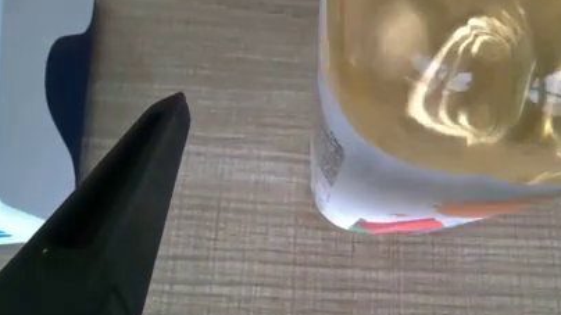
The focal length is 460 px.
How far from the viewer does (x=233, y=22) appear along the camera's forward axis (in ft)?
0.656

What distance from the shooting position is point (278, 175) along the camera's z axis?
0.594ft

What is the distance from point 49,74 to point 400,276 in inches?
5.58

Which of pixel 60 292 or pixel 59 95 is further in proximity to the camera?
pixel 59 95

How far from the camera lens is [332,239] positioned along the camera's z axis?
0.174m

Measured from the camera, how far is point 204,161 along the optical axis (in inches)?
7.25

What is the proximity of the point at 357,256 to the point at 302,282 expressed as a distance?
23mm

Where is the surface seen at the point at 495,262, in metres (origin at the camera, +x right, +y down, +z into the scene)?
(0.083, 0.041, 0.168)

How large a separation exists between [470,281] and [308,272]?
2.41 inches

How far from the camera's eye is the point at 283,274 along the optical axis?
0.171 m

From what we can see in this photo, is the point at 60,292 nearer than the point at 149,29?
Yes

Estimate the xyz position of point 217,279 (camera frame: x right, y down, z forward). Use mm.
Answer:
(-22, 45, 172)

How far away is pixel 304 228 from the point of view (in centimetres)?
17.5

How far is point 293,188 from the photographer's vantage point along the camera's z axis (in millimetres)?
179

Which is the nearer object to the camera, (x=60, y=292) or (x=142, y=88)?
(x=60, y=292)

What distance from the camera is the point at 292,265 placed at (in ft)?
0.564

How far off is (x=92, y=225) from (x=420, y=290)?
0.126 metres

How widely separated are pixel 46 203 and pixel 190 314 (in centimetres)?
6.2

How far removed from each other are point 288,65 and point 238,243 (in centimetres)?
7.7

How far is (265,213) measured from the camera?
7.00 inches

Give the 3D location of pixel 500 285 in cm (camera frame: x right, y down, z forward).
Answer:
(8.4, 4.9, 16.6)
